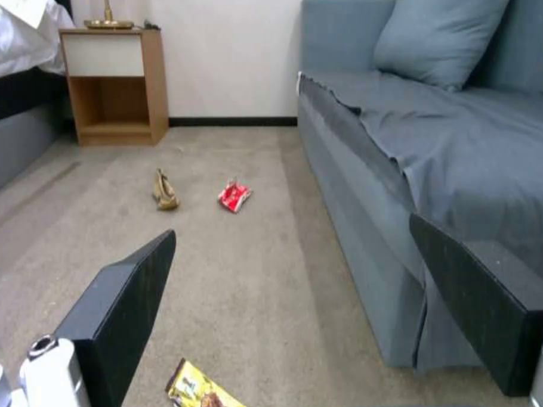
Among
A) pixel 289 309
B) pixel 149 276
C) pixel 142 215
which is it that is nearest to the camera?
pixel 149 276

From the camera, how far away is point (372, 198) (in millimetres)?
572

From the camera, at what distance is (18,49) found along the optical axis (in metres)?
1.138

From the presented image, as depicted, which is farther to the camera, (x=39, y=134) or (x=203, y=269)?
(x=39, y=134)

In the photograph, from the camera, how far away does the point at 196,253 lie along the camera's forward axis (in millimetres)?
838

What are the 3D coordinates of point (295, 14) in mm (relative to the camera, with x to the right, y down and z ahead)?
(141, -831, 1703)

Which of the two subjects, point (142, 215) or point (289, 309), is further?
point (142, 215)

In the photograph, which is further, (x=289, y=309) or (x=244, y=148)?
(x=244, y=148)

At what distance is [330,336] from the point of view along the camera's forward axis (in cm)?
61.9

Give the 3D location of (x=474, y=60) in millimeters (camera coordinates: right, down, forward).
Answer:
(717, -380, 1026)

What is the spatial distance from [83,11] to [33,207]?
1.048 m

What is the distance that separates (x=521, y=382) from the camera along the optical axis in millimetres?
80

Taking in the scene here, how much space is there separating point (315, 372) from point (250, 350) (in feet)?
0.428

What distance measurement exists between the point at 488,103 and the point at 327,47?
0.941 meters

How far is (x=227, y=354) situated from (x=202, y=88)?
1.476 metres

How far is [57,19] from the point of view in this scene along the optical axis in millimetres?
1476

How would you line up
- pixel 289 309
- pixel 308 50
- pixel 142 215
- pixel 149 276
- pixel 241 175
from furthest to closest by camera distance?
1. pixel 308 50
2. pixel 241 175
3. pixel 142 215
4. pixel 289 309
5. pixel 149 276

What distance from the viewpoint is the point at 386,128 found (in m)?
0.595

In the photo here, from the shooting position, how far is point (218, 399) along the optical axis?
1.621 feet

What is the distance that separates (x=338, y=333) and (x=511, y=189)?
1.209ft

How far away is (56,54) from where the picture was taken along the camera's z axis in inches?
52.33

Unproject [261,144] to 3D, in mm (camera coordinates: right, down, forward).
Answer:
(-54, -244, 1619)

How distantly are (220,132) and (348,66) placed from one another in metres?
0.787
